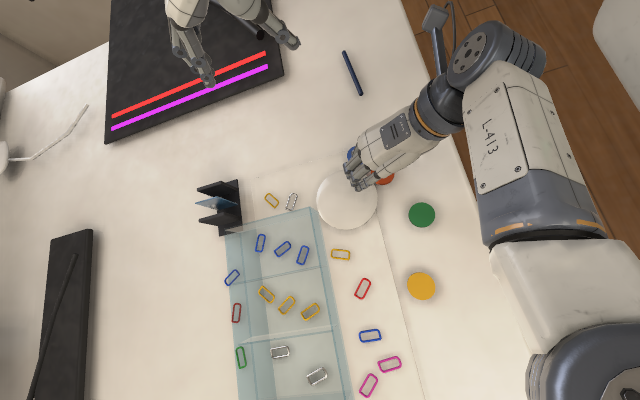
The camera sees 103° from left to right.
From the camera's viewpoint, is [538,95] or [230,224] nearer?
[538,95]

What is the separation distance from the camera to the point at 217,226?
57.5 centimetres

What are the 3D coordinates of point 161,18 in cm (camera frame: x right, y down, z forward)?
(-47.3, -54.2, 77.0)

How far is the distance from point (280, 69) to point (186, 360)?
0.661 metres

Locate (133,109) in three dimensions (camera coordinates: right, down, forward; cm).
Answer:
(-51.1, -24.8, 70.7)

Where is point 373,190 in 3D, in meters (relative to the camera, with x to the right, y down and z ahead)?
(0.101, -0.018, 0.486)

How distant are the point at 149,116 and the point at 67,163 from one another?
0.324m

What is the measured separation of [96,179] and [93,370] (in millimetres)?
474

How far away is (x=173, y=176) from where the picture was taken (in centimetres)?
64.2

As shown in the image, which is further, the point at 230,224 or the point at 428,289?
the point at 230,224

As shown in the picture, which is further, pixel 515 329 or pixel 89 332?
pixel 89 332

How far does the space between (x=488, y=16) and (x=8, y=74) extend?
2860mm

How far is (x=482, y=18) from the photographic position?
128.8 centimetres

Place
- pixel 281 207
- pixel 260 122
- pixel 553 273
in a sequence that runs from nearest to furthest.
pixel 553 273, pixel 281 207, pixel 260 122

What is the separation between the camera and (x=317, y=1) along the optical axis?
2.097 ft

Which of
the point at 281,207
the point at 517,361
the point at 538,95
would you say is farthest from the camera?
the point at 281,207

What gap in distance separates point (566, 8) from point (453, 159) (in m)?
1.404

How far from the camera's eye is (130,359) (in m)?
0.561

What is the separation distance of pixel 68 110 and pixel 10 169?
0.277 meters

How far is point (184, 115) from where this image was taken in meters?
0.678

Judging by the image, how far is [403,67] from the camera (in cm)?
53.6

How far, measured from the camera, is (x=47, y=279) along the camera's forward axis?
25.23 inches

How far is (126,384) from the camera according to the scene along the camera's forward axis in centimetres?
55.0
